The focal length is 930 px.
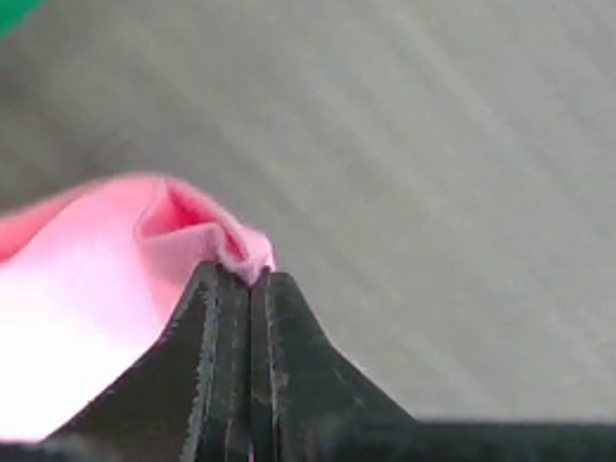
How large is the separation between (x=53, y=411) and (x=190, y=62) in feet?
0.35

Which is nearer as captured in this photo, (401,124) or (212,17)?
(212,17)

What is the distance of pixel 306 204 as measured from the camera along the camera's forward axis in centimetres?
29.2

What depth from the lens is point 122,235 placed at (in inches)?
10.12

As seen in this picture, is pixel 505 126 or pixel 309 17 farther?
pixel 505 126

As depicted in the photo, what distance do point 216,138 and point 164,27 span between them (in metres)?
0.04

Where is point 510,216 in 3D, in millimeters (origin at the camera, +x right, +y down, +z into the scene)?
(71, -5, 333)

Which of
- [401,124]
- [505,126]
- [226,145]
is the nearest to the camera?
[226,145]

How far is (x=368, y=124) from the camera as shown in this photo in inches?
11.82

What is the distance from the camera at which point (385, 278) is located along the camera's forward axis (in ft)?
1.01

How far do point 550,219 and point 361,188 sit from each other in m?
0.08

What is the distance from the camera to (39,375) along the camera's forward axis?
25.3cm

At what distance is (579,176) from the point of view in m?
0.35

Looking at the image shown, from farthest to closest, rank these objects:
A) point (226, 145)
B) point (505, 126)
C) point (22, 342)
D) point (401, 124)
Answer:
point (505, 126) → point (401, 124) → point (226, 145) → point (22, 342)

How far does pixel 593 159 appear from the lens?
35.1cm

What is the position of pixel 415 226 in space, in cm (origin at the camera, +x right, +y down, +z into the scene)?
(3.6, -0.2, 31.3)

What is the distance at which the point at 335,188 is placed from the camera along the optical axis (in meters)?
0.30

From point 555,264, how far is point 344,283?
3.57 inches

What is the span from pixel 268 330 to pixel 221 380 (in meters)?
0.02

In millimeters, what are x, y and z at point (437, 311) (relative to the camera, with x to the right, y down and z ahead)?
(44, 27, 321)

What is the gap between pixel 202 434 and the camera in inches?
3.29

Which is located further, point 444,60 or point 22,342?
point 444,60

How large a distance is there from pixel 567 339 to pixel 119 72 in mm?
196
